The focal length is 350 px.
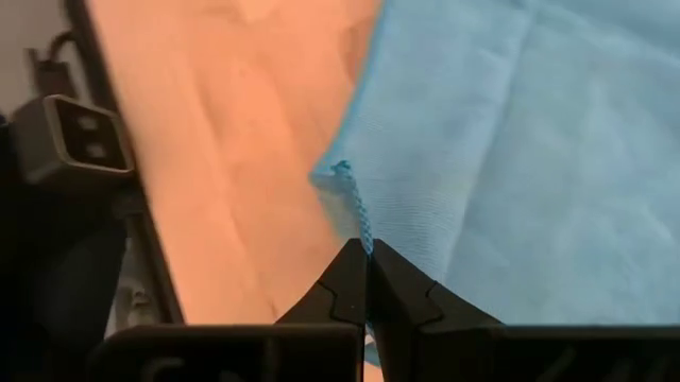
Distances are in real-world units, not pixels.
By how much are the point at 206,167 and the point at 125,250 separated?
0.08 metres

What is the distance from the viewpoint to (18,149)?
0.18 metres

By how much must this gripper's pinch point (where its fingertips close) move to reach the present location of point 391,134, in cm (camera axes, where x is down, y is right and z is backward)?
(-5.2, 1.9, -8.2)

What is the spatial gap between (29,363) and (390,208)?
252 millimetres

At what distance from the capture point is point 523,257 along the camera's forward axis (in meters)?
0.18

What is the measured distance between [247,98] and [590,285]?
220 millimetres

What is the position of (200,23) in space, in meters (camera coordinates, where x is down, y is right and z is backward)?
(-0.114, -0.093, -0.229)

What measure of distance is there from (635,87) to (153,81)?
0.946 ft

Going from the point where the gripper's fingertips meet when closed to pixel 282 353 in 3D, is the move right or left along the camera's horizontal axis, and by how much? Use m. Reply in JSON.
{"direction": "left", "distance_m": 0.016}

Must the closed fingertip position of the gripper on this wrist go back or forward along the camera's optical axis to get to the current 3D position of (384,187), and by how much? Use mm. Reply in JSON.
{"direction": "forward", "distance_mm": 78}

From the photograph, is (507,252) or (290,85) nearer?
(507,252)

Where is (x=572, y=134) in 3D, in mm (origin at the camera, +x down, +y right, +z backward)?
(-32, 126, -184)

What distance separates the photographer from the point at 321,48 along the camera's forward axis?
0.697 ft

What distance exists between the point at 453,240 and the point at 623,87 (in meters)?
0.12

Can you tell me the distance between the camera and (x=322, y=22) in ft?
0.70

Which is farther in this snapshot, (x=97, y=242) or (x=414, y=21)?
(x=97, y=242)

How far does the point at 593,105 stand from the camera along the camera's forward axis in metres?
0.18

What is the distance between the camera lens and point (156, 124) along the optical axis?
22.7 cm

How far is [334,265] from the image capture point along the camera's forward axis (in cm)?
8.4

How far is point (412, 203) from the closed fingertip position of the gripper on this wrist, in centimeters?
8.2

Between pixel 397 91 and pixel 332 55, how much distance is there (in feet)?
0.16

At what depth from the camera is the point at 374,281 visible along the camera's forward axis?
0.09 meters

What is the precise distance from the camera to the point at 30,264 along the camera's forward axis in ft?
0.73

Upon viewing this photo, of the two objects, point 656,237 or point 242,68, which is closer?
point 656,237

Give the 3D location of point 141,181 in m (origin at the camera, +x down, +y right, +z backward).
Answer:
(-0.008, -0.129, -0.224)
